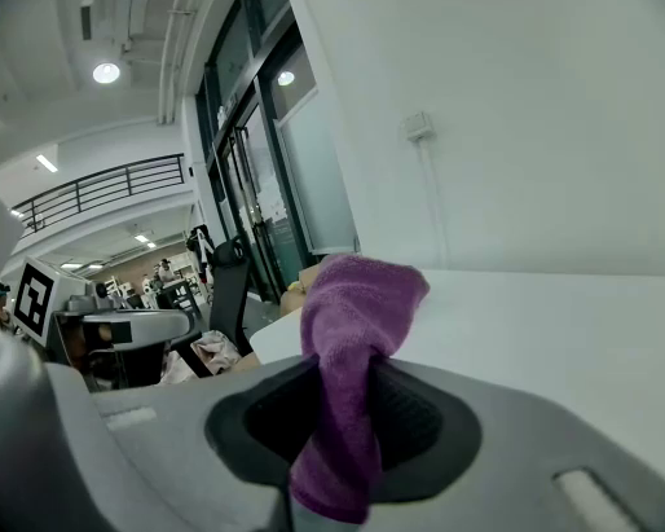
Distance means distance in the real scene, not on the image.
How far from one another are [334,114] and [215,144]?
2809 mm

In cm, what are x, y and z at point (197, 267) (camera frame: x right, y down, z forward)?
(-262.5, 3.4, 340.7)

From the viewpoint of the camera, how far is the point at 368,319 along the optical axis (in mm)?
98

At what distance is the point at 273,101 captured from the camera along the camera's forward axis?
1507 mm

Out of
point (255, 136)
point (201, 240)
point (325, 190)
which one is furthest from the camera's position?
point (201, 240)

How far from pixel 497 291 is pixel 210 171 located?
431.1 centimetres

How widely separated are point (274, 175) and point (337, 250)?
1.000 meters

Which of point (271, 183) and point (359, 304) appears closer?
point (359, 304)

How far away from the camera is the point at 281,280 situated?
8.094 ft

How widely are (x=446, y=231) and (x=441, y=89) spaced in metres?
0.466

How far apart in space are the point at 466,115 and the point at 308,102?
4.174 ft

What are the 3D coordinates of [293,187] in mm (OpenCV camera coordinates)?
(-356, -704, 1664)

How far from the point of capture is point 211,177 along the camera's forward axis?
10.849 ft

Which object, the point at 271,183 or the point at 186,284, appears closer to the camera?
the point at 271,183

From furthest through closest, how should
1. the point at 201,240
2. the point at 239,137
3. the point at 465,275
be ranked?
the point at 201,240 → the point at 239,137 → the point at 465,275

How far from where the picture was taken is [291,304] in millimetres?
953

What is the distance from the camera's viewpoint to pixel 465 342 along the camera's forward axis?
11.14 inches

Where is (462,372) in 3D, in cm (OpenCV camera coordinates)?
(18.6, 15.5, 23.1)

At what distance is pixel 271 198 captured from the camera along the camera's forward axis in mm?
1957

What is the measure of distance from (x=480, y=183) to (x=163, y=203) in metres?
5.352

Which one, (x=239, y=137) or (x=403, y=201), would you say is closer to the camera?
(x=403, y=201)

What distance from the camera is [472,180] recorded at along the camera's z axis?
0.485 metres

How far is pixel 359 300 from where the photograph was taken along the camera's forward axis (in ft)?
0.333
